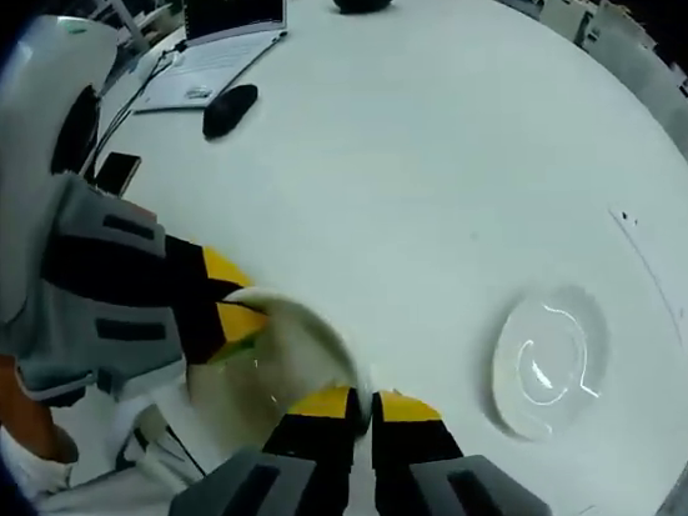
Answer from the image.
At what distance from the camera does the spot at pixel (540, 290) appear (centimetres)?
The camera is 19.9 cm from the spot at pixel (540, 290).
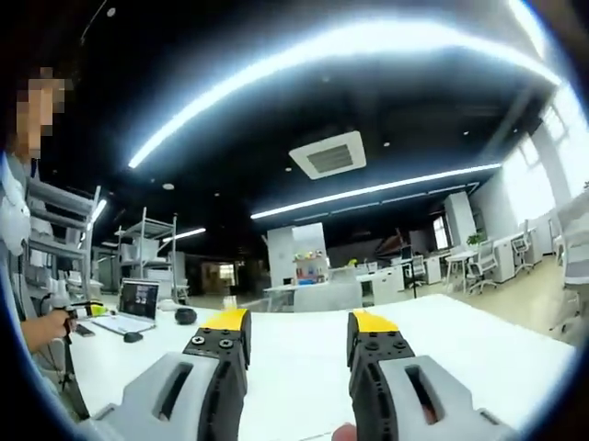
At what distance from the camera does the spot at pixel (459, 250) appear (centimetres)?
The camera is 335.4 cm from the spot at pixel (459, 250).
